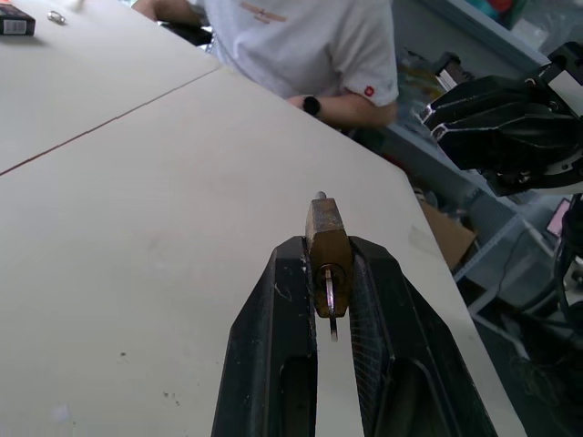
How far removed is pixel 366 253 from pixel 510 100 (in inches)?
4.15

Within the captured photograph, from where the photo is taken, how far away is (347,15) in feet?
2.33

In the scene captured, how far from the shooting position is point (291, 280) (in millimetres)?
74

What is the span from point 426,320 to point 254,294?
0.113ft

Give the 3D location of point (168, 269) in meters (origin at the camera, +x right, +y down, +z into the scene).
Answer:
(-0.069, 0.028, 0.203)

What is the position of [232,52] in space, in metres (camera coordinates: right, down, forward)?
(-0.129, -0.371, 0.786)

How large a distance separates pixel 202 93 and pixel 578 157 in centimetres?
39.6

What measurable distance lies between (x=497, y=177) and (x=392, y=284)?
0.408ft

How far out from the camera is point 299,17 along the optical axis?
0.72 m

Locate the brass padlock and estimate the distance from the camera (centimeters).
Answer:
(326, 239), 8.7 centimeters

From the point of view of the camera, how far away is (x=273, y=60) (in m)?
0.76

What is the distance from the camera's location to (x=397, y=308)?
65 millimetres

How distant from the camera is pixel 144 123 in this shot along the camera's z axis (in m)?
0.32

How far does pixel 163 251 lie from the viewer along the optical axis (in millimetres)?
211

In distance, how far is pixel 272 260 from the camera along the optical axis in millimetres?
87

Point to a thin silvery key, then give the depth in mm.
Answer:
(330, 304), 87 mm

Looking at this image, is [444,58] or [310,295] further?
[444,58]

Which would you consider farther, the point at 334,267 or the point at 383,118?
the point at 383,118

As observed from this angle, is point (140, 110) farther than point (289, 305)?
Yes
